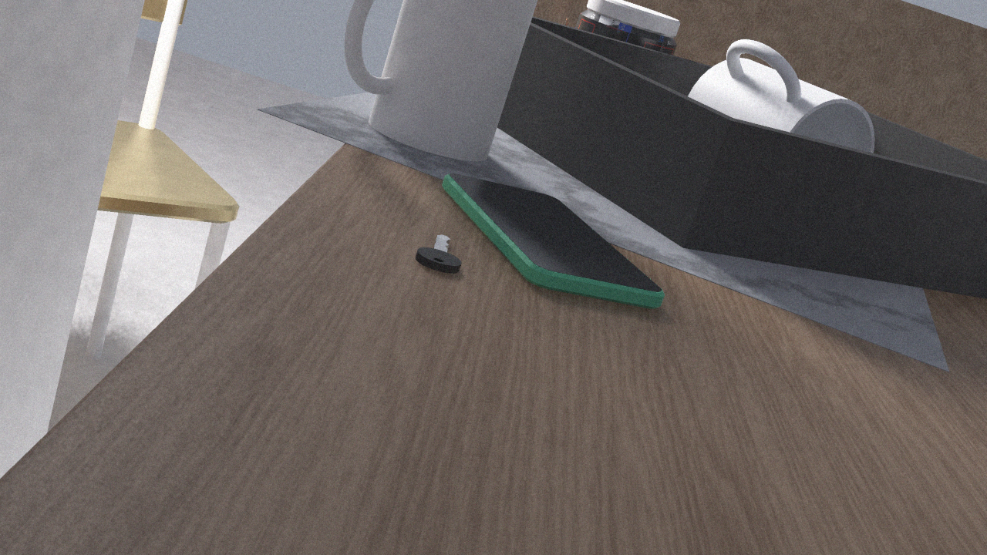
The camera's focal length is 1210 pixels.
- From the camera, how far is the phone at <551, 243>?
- 556 mm
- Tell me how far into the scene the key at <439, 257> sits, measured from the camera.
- 497 mm
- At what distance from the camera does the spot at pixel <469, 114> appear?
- 700 mm
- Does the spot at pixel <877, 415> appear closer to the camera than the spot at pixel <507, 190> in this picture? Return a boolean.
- true
